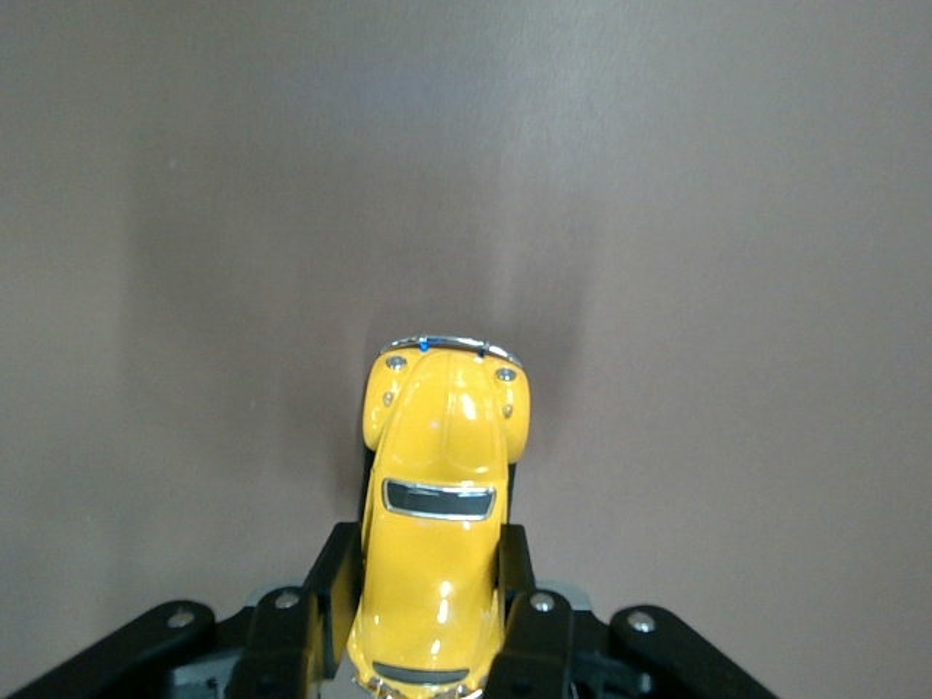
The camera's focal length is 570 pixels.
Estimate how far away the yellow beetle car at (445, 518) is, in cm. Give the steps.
True size ≈ 3.5 cm
Edges: (363, 513), (504, 522)
Size in the image = √((504 − 363)² + (522 − 513)²) = 141 px
Depth = focal length × true size ÷ size in the image = 570 × 3.5 ÷ 141 = 14.1 cm
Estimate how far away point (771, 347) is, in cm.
17.7
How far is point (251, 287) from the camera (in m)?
0.164
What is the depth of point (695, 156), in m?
0.170
